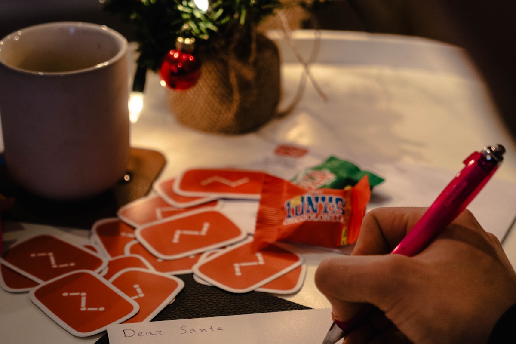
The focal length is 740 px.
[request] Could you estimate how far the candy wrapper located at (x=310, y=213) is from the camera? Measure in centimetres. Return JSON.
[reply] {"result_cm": 40.5}
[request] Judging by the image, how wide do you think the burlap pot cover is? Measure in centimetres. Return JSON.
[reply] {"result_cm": 7.5}
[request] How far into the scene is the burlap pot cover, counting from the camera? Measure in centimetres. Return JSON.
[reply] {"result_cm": 47.7}
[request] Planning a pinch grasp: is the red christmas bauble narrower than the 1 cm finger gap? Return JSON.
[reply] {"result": false}
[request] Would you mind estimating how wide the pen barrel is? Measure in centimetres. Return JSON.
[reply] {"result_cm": 1.2}
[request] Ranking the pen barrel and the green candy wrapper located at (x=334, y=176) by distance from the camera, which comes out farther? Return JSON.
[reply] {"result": "green candy wrapper"}
